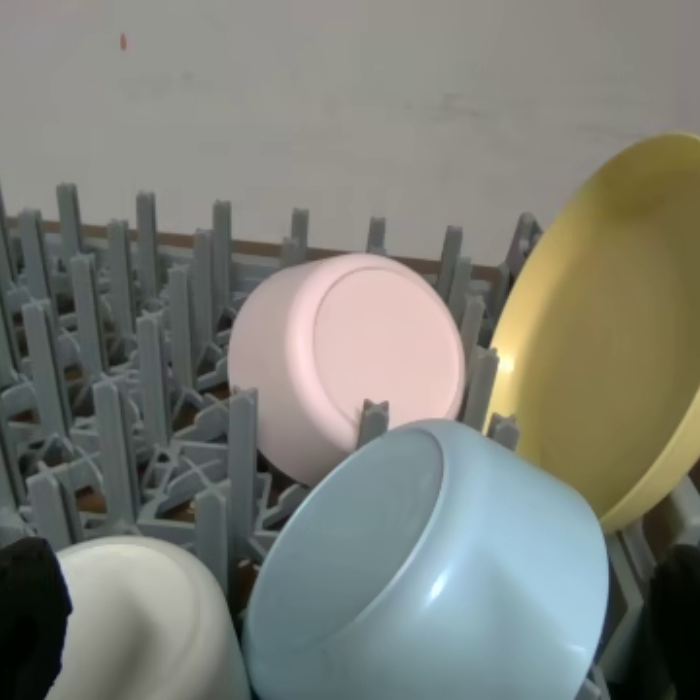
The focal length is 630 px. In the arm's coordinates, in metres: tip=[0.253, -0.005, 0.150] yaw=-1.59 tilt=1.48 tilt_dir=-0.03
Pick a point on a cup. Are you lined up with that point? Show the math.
Cup: pixel (139, 623)
Going straight down, the gripper lands: below the picture
Offset right in the picture ≈ -0.043 m
Offset up in the picture ≈ 0.026 m
Picture right, in the arm's axes = (cos(yaw), sin(yaw)) = (cos(-1.59), sin(-1.59)) = (-0.019, -1.000)
Picture up, in the arm's axes = (-sin(yaw), cos(yaw)) = (1.000, -0.019)
Move = offset right × picture right + offset up × picture up = -0.043 × (-0.019, -1.000) + 0.026 × (1.000, -0.019) = (0.027, 0.043) m
Goal = tip + move = (0.253, -0.005) + (0.027, 0.043) = (0.280, 0.038) m
Length of the move = √(0.027² + 0.043²) = 0.051 m
Lined up (within 0.02 m)? 0.051 ≥ 0.02, so no
